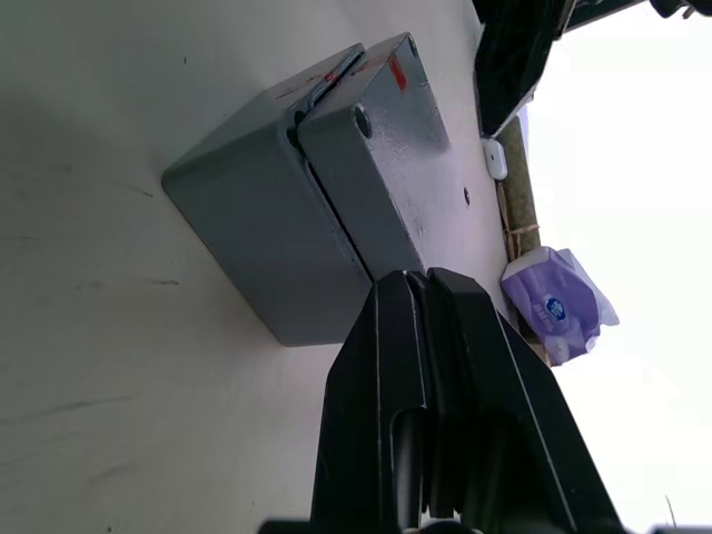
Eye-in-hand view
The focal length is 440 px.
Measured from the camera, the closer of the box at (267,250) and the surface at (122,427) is the surface at (122,427).
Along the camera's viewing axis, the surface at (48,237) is 7.6 centimetres out.
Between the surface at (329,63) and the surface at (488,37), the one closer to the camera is the surface at (329,63).
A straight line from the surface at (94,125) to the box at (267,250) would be 4.4 centimetres long.
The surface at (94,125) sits 8.8 centimetres from the camera.
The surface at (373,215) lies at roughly 9.6 centimetres from the camera.
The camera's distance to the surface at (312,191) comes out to 9.3 centimetres.
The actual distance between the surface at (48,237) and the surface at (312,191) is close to 4.9 centimetres.
